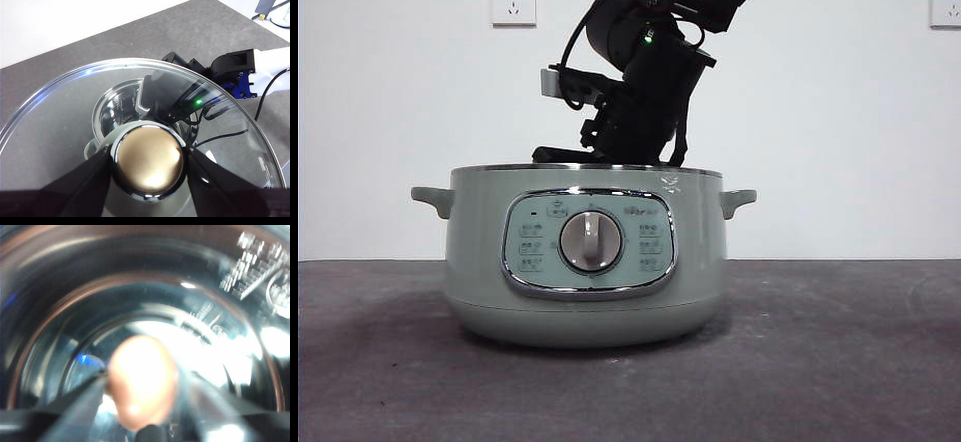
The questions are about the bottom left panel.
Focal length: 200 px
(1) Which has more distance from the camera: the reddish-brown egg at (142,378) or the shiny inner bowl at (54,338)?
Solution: The shiny inner bowl.
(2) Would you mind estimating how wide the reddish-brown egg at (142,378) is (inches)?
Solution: About 1.8in.
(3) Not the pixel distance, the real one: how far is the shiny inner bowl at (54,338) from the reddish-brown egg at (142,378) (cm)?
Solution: About 9.3cm.
